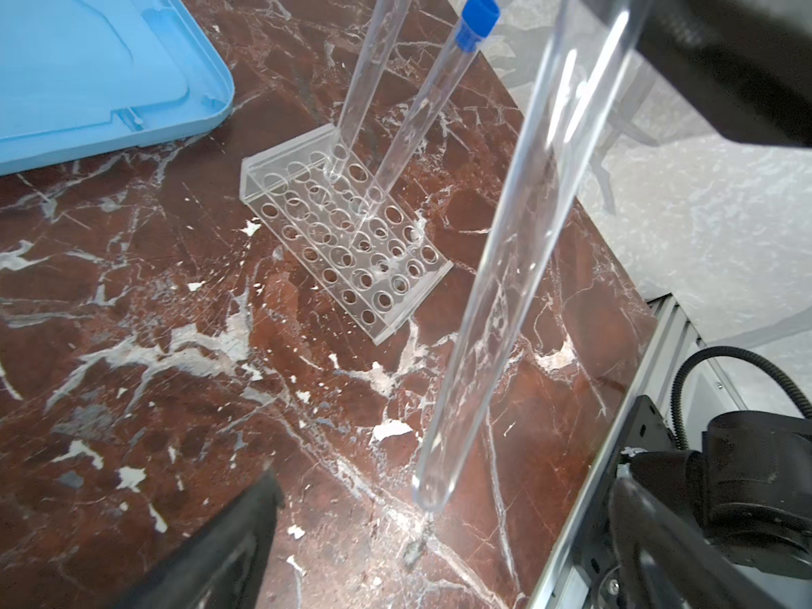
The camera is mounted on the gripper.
**Question:** Give the fingertip-relative position of the blue cap at (483, 22), gripper frame.
**Answer:** Right by 2.1 cm; up by 12.5 cm; forward by 12.9 cm.

